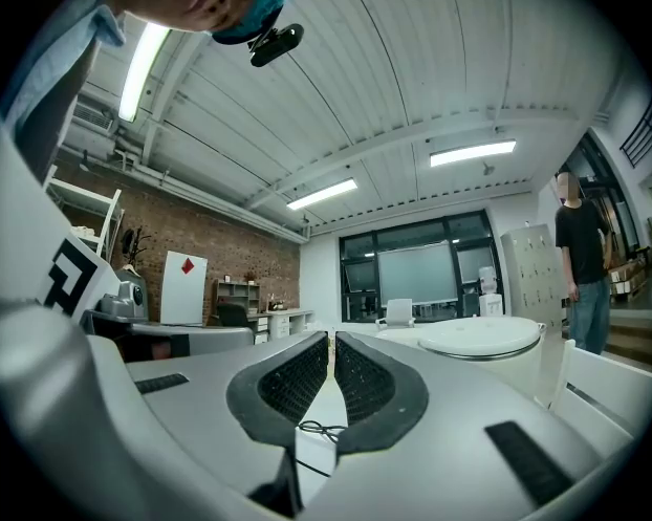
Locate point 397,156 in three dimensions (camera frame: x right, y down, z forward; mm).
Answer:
(1012, -1463, 1866)

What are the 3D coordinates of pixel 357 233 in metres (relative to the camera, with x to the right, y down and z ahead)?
(0.807, -0.688, 3.907)

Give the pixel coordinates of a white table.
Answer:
(485, 337)

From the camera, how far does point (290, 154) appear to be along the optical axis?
1.881 metres

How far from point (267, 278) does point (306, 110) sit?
3.050m

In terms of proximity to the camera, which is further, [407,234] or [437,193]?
[407,234]

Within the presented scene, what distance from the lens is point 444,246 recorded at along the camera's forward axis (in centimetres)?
285.8

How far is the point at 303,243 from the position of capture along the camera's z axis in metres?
4.431

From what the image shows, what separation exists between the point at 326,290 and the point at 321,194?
2.344 meters

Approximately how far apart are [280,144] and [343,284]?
3.185 metres

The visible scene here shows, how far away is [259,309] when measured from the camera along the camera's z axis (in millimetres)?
2947

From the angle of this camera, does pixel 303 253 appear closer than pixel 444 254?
No

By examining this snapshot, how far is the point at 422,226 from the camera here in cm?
317.4

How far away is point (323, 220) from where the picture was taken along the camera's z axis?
3909 millimetres

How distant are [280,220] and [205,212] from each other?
1.785m

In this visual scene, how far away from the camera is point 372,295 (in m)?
3.500

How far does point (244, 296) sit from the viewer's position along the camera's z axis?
274.6 cm
